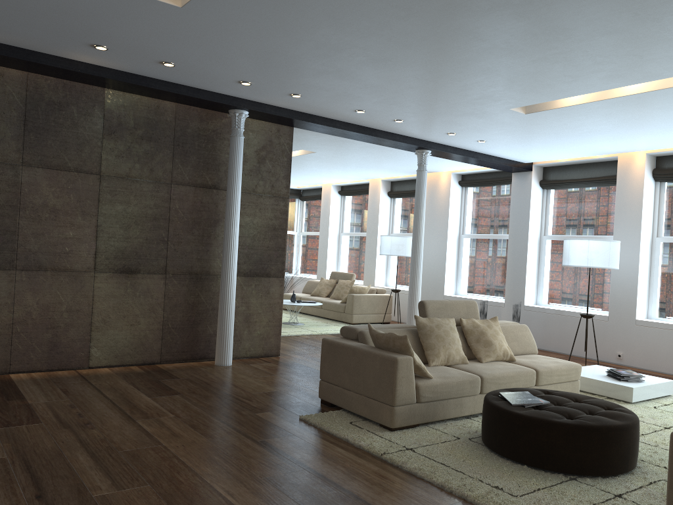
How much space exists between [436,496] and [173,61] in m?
4.23

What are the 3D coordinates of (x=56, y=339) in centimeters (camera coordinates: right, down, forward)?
(-279, 87, 582)

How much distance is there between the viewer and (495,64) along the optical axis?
191 inches

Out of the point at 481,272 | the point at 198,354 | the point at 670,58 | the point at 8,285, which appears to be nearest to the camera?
the point at 670,58

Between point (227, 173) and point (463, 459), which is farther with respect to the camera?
point (227, 173)

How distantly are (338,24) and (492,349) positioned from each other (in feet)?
10.8

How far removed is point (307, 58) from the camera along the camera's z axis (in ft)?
16.4

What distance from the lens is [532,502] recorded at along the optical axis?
328cm

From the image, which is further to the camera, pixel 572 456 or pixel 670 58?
pixel 670 58

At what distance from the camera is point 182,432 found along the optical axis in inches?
165

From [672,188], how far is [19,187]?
8195 millimetres

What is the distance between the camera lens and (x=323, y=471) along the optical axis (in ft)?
11.8

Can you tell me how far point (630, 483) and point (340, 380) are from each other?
88.6 inches

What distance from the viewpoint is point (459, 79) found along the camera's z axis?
533 cm

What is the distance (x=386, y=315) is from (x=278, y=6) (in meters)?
8.13

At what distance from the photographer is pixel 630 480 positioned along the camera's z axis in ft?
12.2

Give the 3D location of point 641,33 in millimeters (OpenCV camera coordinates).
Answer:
(2115, -1517, 4047)

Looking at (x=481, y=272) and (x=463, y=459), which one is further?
(x=481, y=272)

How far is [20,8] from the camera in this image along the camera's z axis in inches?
168

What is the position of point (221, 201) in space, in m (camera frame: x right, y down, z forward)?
(-1.35, -0.60, 6.82)

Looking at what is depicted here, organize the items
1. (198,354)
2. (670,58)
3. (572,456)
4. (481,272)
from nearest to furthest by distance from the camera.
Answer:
(572,456) → (670,58) → (198,354) → (481,272)

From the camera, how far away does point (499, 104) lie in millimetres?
6064

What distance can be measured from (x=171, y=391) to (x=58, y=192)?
229 cm
